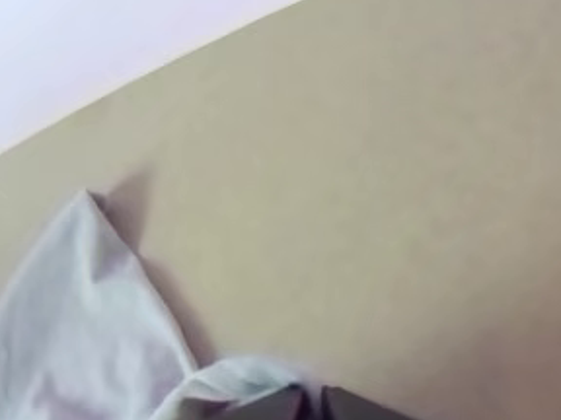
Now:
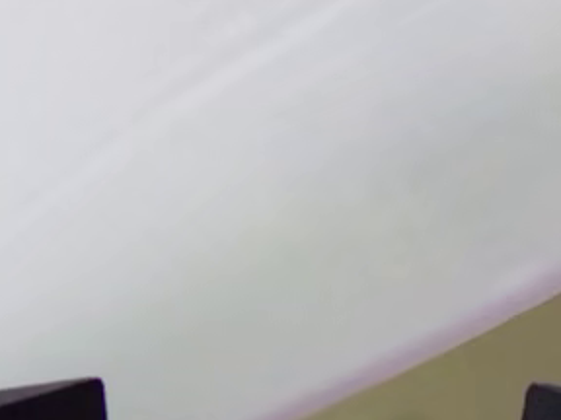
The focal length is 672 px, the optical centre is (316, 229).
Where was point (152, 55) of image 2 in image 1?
out of view
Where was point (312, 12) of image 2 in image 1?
out of view
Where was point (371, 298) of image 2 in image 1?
out of view
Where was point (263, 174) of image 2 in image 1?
out of view
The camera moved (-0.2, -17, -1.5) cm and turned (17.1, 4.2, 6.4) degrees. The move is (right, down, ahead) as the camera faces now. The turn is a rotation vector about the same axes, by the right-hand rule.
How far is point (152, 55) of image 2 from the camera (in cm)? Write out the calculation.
In image 1: out of view, so can't triangulate
Depth ≈ 31.4 cm
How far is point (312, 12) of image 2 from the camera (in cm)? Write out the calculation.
In image 1: out of view, so can't triangulate
Depth ≈ 31.4 cm
